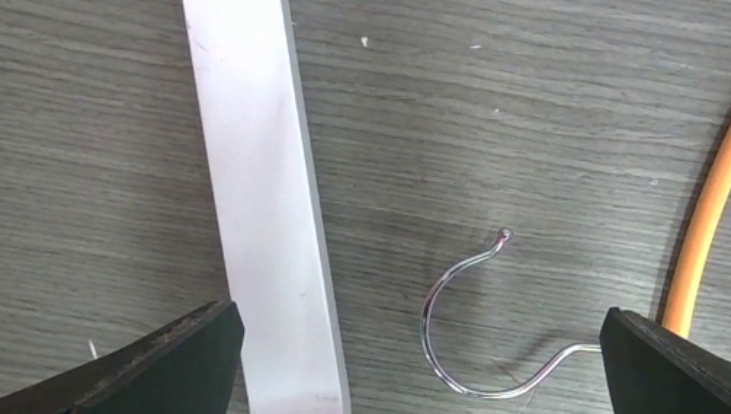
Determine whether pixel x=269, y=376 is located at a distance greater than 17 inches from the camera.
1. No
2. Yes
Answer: 1
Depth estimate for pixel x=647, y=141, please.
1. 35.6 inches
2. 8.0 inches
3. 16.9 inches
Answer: 2
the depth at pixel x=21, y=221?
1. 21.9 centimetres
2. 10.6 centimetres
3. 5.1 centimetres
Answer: 1
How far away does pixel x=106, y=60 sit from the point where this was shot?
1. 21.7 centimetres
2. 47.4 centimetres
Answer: 1
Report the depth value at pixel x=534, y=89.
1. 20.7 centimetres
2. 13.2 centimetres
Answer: 1
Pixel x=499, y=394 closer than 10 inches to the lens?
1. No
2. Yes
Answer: 2
